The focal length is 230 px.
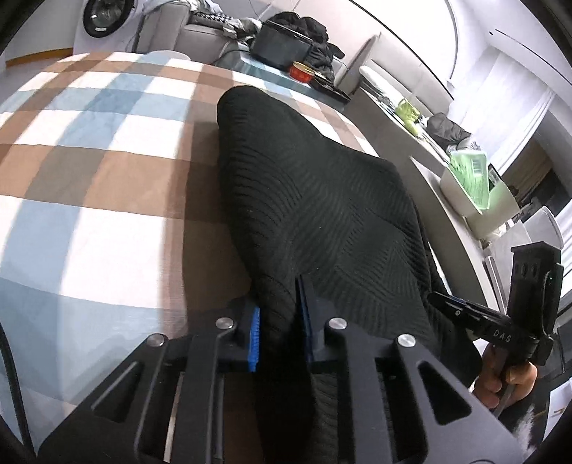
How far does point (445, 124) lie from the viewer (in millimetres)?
2198

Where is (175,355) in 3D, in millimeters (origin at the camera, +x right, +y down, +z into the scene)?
(-38, 44, 64)

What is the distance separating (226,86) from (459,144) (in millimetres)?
3039

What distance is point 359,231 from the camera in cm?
21.1

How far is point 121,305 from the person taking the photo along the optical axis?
0.111 metres

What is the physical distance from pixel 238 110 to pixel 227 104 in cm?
2.3

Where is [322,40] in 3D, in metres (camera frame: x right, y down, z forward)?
(0.297, -1.485, 1.274)

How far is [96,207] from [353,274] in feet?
0.704

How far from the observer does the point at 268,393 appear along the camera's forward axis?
9.9 cm

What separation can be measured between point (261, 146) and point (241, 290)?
4.35 inches

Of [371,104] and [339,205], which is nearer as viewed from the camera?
[339,205]

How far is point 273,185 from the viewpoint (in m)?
0.151

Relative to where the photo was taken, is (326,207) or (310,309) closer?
(310,309)

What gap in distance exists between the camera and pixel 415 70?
239.8 cm

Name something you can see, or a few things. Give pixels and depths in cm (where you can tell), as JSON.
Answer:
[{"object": "black ribbed knit garment", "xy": [317, 211], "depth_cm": 18.5}, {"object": "checked table", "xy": [89, 167]}]

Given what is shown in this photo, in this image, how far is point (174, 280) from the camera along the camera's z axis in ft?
0.455

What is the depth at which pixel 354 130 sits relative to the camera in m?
0.525

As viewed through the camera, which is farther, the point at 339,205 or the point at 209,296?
the point at 339,205
